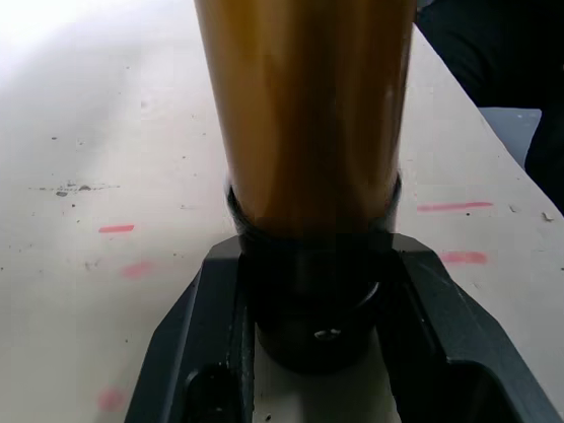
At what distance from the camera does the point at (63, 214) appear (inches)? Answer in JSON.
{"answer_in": 5.0}
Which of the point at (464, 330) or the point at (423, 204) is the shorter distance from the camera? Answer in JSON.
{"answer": "point at (464, 330)"}
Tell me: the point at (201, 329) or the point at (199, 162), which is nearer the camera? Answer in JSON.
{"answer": "point at (201, 329)"}
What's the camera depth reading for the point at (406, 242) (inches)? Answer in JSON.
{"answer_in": 3.2}
